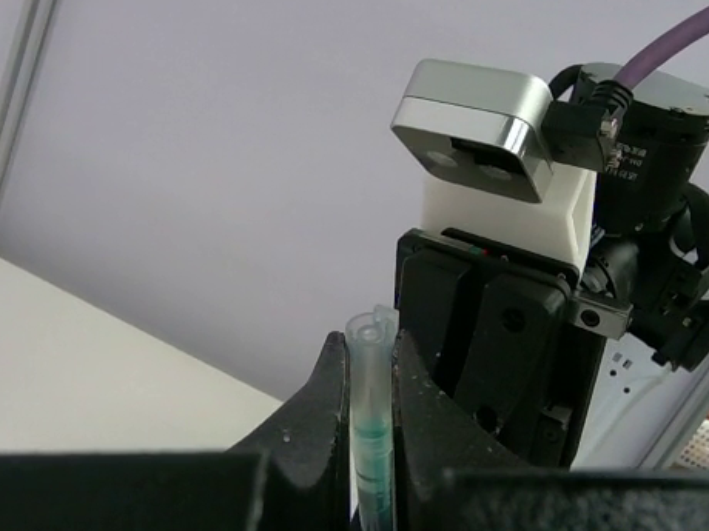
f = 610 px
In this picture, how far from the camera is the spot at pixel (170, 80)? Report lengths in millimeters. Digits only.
815
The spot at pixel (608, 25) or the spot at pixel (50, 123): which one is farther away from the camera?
spot at pixel (50, 123)
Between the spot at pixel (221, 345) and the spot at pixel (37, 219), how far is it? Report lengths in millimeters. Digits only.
325
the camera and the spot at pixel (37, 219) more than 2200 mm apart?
No.
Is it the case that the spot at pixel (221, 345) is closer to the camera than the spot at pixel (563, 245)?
No.
